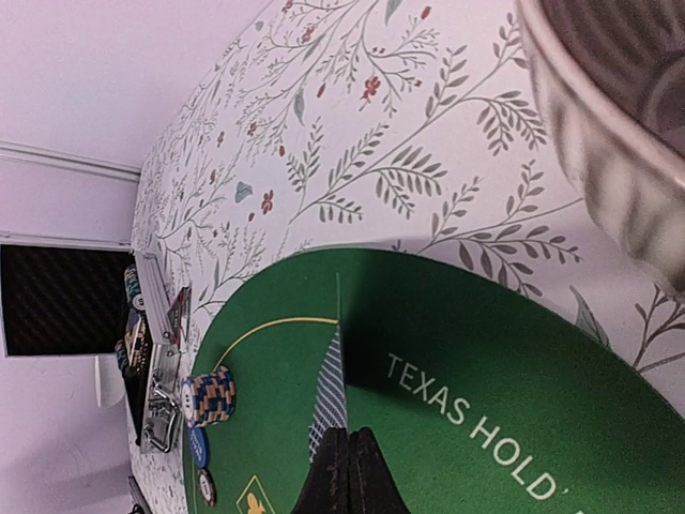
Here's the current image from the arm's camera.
Which is nearer to us in this shot, point (213, 366) or point (549, 291)? Answer in a sentence.
=> For point (213, 366) versus point (549, 291), closer to the camera is point (549, 291).
Give me the depth of point (128, 250). [cm] Answer in a sentence.
=> Along the camera's viewing axis, point (128, 250) is 46.6 centimetres out.
checking depth order, point (293, 408) or point (102, 436) nearer the camera? Answer in a sentence.
=> Of point (293, 408) and point (102, 436), the lower depth value goes to point (293, 408).
From this vantage point, how far off is point (193, 192)? [cm] Answer in a sentence.
=> From where the picture was taken, point (193, 192) is about 38.4 centimetres away.
Can you tell if point (488, 410) is more than 7.9 centimetres away from the camera? (yes/no)
=> Yes
Give me the direct distance from point (488, 410) to point (293, 408). [cm] Answer in a sentence.
=> Point (488, 410) and point (293, 408) sit about 11.8 centimetres from each other.
